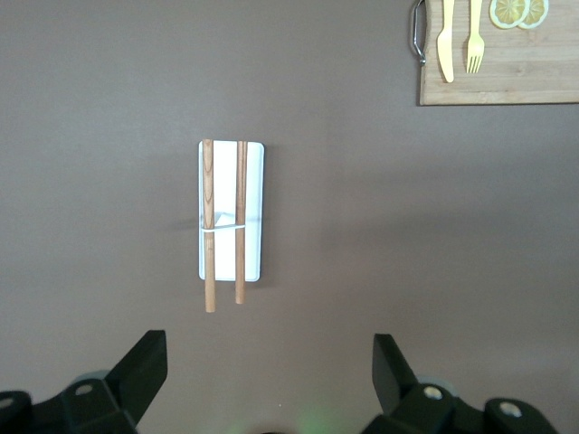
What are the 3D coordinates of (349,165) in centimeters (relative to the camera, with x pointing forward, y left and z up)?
(59.4, -9.7, 9.3)

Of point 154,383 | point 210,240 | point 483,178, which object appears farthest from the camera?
point 483,178

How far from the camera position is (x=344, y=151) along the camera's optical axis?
0.59m

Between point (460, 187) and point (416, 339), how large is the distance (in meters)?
0.30

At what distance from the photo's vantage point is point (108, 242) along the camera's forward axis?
60.0 cm

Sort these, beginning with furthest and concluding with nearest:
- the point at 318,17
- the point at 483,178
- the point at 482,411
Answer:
the point at 483,178 > the point at 318,17 > the point at 482,411

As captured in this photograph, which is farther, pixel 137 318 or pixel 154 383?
pixel 137 318

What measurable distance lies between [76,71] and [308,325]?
1.885 feet

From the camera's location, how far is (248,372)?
0.66m

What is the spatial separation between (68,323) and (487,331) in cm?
78.1

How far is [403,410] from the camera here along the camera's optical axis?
0.320 feet

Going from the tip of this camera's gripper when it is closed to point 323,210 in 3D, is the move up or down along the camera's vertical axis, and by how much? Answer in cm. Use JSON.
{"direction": "up", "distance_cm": 8.1}

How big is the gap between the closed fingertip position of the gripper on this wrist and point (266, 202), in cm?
44.7

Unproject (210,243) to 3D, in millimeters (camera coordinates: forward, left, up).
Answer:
(478, 112, -31)

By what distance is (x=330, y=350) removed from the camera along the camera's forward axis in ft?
2.17

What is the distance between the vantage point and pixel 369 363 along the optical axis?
672mm

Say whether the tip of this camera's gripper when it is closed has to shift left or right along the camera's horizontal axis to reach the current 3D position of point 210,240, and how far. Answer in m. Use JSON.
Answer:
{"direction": "left", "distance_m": 0.101}

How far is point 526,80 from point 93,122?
70.6 cm

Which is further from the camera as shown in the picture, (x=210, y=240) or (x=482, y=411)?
(x=210, y=240)

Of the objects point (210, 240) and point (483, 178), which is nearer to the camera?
point (210, 240)

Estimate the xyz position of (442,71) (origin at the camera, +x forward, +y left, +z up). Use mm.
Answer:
(556, -240, 238)

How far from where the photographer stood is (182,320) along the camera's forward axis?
63.6 cm

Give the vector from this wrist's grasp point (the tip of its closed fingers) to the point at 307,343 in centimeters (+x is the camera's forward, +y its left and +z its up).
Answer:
(49.3, -3.8, -16.7)

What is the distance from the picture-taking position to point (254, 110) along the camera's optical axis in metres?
0.57

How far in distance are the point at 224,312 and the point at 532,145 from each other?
0.62m

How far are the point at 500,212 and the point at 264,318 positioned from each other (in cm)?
46.7

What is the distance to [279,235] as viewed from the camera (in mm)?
613
